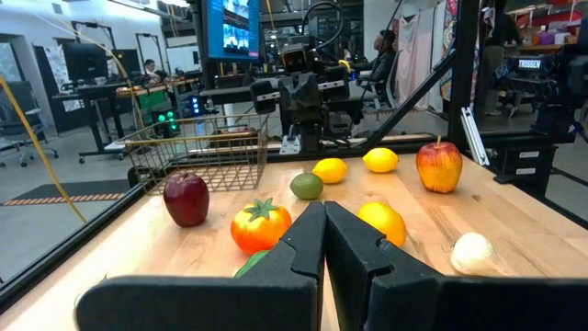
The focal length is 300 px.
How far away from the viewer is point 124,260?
1.289ft

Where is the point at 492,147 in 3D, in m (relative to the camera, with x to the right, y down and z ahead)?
(0.459, -0.049, 0.690)

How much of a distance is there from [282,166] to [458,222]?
371 millimetres

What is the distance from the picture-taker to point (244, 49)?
155.9 cm

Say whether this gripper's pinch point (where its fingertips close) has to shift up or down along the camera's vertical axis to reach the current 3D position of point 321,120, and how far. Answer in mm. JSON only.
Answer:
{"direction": "up", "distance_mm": 133}

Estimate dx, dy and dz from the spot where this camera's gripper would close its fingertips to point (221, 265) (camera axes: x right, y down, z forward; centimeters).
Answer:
(-10.2, 10.0, 25.8)

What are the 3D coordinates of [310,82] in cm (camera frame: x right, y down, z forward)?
(2.6, -15.7, 54.0)

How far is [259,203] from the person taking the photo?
0.39 m

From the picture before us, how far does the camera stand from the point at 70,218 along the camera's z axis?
2.32 m

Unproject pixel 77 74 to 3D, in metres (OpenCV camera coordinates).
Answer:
(-2.618, -1.131, 3.523)

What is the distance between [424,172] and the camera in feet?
1.64

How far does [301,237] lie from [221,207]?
1.493 feet

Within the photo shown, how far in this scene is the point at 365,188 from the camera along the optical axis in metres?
0.53

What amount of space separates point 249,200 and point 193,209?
10.2 centimetres

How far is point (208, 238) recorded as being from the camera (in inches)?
16.74

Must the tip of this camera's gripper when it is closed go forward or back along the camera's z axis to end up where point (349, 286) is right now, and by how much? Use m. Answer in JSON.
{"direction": "back", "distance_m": 0.035}

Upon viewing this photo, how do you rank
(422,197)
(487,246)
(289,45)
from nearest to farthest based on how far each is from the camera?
1. (487,246)
2. (422,197)
3. (289,45)

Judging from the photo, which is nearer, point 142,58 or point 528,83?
point 528,83

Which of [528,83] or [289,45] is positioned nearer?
[289,45]

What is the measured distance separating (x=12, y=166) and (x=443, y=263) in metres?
4.92

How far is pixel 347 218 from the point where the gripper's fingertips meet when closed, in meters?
0.02

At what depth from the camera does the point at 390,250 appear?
0.07 metres

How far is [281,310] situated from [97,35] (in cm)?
534.5

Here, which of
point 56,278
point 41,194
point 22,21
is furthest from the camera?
point 22,21

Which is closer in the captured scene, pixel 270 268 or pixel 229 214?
pixel 270 268

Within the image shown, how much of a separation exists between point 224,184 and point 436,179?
0.39 m

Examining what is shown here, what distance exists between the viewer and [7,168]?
3.56 metres
